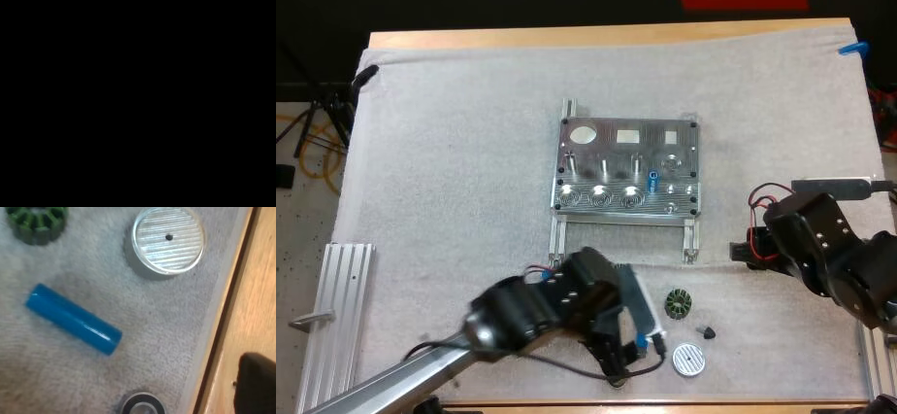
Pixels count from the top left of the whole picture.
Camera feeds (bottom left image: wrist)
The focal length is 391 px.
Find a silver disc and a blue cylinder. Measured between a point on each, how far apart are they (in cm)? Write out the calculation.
Silver disc: pixel (168, 238), depth: about 24.3 cm
Blue cylinder: pixel (73, 319), depth: about 23.5 cm
Difference across the image: about 7.6 cm
Depth difference = 24.3 - 23.5 = 0.8 cm
Straight-line distance = sqrt(difference across the image^2 + depth difference^2) = sqrt(7.6^2 + 0.8^2) = 7.6 cm
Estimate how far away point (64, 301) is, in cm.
24.1
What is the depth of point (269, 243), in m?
0.280
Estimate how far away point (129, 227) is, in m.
0.269
